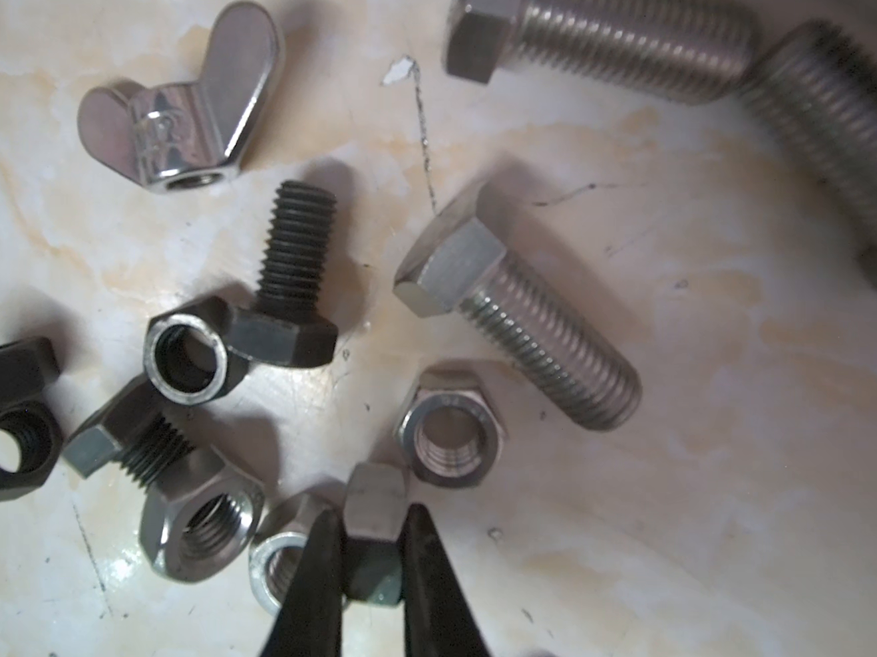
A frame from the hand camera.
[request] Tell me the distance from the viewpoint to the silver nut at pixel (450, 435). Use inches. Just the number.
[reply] 4.0
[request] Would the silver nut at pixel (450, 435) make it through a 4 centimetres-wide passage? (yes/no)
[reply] yes
